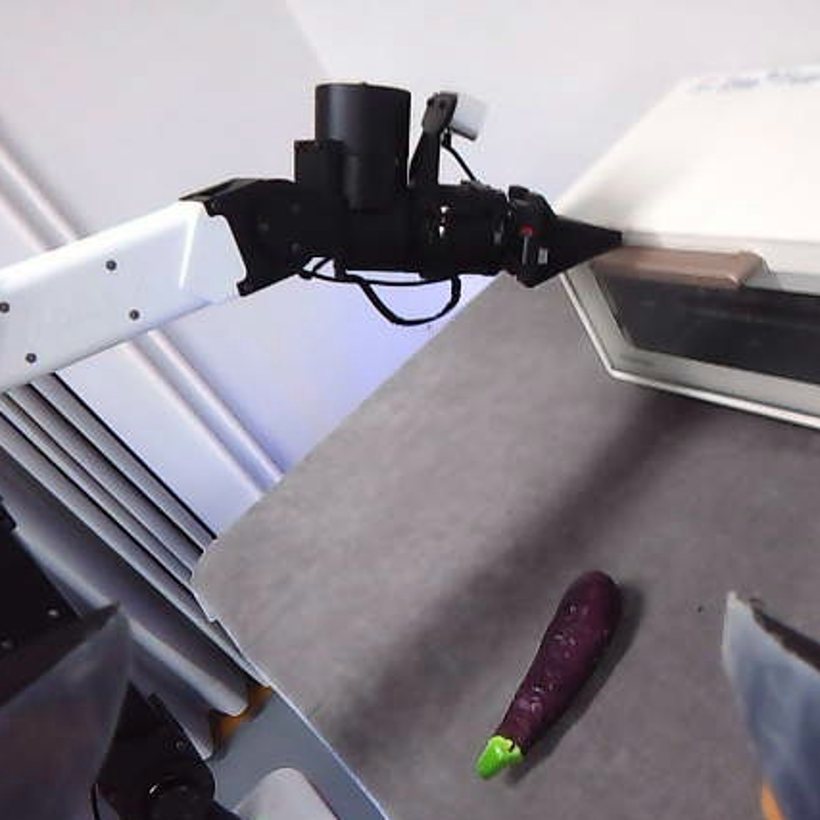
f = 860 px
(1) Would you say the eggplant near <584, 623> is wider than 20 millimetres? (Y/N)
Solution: Y
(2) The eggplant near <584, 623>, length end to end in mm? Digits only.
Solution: 150
